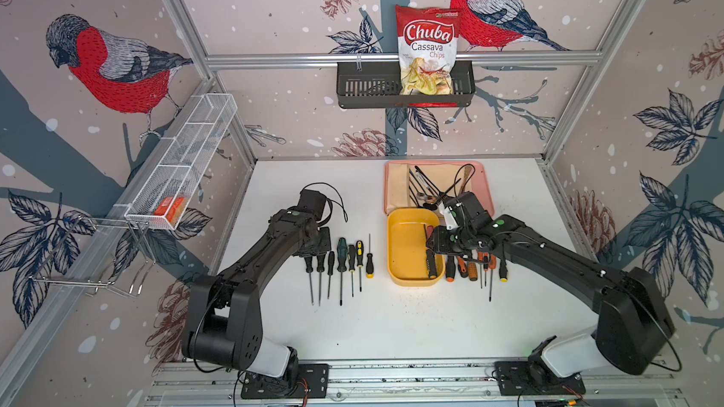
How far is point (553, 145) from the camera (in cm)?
121.6
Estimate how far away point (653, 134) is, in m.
0.79
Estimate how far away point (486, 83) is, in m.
1.06
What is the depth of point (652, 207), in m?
0.80
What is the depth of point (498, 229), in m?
0.61
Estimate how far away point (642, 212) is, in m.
0.83
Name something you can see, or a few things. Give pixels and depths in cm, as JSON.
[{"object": "slim black yellow-capped screwdriver", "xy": [370, 275], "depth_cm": 90.7}, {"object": "large yellow black screwdriver", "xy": [360, 261], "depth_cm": 94.3}, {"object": "black yellow screwdriver in box", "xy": [352, 267], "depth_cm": 93.0}, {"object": "black ribbed handle screwdriver", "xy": [330, 272], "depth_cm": 92.1}, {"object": "black orange stubby screwdriver", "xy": [450, 269], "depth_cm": 90.9}, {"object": "green black handle screwdriver", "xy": [341, 269], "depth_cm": 91.7}]
